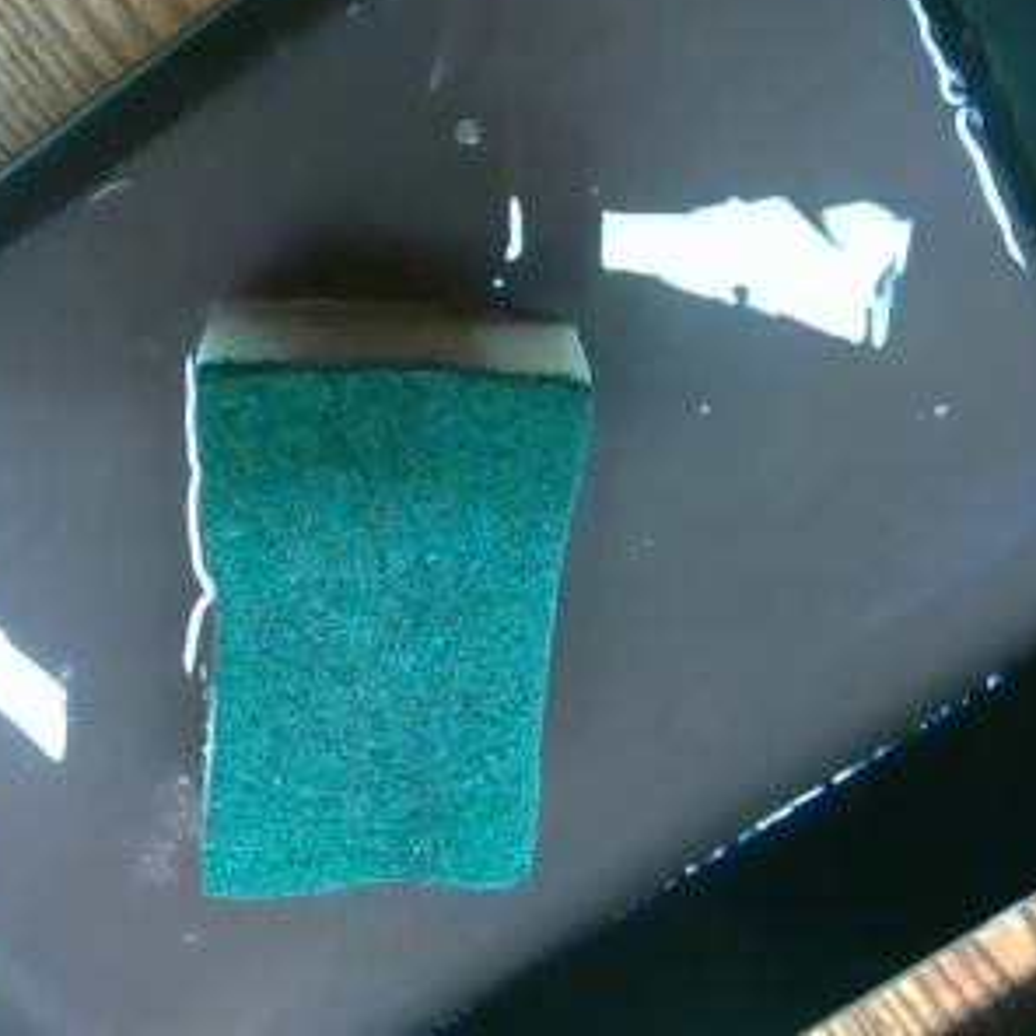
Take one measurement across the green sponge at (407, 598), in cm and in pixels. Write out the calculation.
Physical span ≈ 4.9 cm
Edge pixels: (208, 598), (558, 598)
Span in pixels = 558 - 208 = 350 px
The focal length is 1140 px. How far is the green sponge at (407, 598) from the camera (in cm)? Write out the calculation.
Depth = focal length · physical span / span in pixels = 1140 · 4.9 / 350 = 16.0 cm
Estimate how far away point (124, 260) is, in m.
0.17
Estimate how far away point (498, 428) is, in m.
0.16
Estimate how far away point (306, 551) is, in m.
0.16
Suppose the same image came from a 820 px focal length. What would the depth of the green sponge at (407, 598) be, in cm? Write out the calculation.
Depth = focal length · physical span / span in pixels = 820 · 4.9 / 350 = 11.5 cm
